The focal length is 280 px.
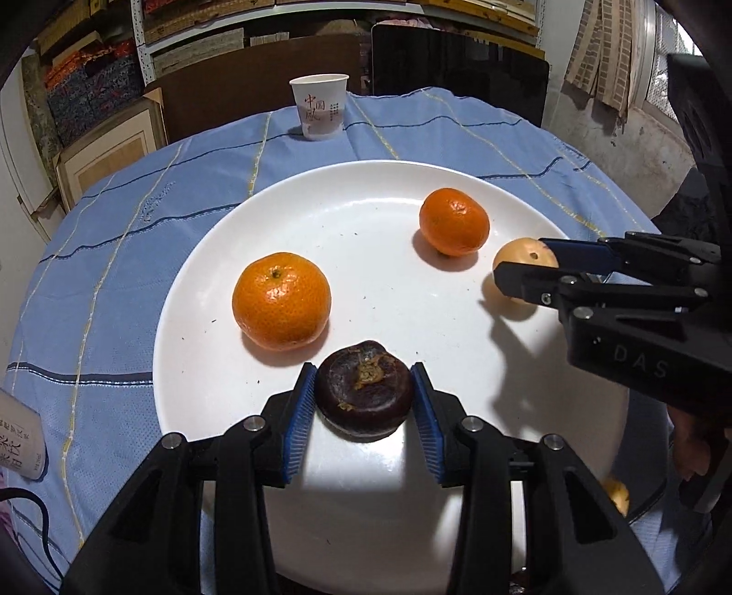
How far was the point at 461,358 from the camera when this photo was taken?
0.139 metres

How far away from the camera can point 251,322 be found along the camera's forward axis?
11.2 cm

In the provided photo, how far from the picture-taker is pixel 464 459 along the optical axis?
6.5cm

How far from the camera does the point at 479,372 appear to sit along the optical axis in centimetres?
13.4

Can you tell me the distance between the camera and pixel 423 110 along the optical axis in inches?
15.15

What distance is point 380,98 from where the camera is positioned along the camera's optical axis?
42.8 centimetres

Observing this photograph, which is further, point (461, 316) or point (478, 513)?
point (461, 316)

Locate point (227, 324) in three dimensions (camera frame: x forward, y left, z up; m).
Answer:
(0.144, 0.075, -0.013)

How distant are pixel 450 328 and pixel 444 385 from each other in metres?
0.033

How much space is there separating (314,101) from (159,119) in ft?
3.228

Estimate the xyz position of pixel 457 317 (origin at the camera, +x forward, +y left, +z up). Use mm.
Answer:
(153, -54, -9)

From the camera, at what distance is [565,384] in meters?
0.123

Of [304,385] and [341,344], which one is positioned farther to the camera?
[341,344]

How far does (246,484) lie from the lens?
0.169 feet

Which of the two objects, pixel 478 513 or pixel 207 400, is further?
pixel 207 400

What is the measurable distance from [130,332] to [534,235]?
0.300 metres

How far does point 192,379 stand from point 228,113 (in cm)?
117.5

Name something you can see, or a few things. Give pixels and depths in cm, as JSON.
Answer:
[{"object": "white plate", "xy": [366, 192], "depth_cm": 20.0}, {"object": "mangosteen", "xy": [364, 392], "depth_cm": 10.5}]
